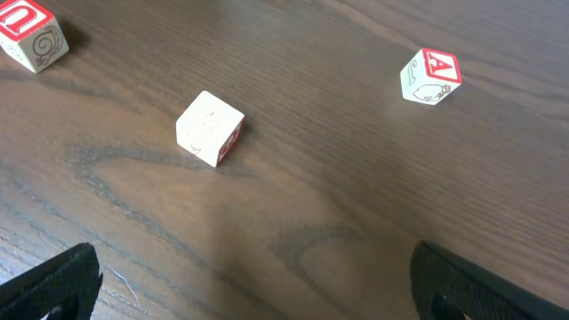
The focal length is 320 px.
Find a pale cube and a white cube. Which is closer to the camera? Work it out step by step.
Pale cube: pixel (428, 75), depth ≈ 23.9 cm
White cube: pixel (20, 22), depth ≈ 19.5 cm
Depths: 19.5 < 23.9
Closer: white cube
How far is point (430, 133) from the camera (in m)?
0.25
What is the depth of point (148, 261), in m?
0.18
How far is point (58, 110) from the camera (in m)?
0.21
